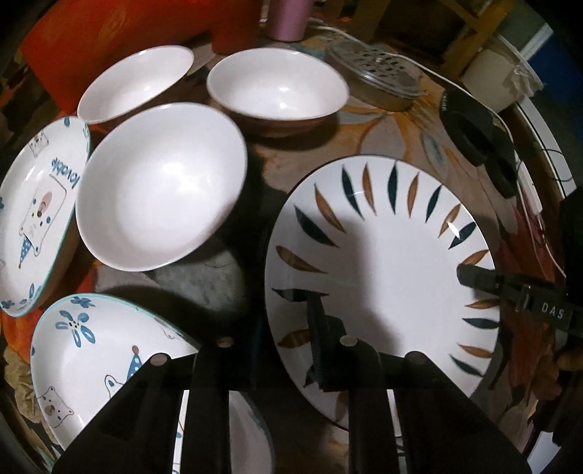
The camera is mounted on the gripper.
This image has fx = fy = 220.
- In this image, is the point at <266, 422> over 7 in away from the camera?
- No
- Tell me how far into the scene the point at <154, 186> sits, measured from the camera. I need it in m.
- Around 0.132 m
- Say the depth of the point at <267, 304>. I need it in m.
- Around 0.104 m
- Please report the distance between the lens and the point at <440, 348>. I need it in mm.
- Around 133 mm
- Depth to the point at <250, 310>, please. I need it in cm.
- Around 13.9 cm
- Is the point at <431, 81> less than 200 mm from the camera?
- No
